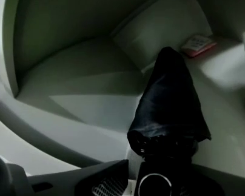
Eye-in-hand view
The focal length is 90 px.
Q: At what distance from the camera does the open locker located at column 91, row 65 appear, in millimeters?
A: 212 millimeters
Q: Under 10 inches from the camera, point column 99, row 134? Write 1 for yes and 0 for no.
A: 1
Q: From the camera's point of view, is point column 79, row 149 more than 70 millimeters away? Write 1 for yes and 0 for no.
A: 1
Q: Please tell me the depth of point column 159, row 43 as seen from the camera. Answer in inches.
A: 11.5 inches
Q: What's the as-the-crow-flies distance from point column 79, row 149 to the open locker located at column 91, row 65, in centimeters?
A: 17.2 centimeters
